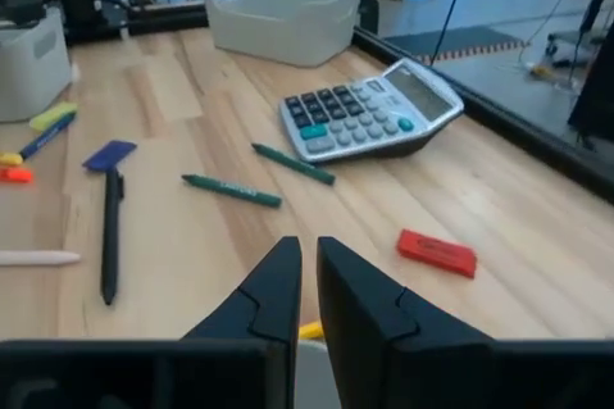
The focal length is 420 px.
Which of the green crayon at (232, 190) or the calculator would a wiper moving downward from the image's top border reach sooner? the calculator
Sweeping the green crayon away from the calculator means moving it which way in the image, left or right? left
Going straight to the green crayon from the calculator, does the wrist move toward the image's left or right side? left
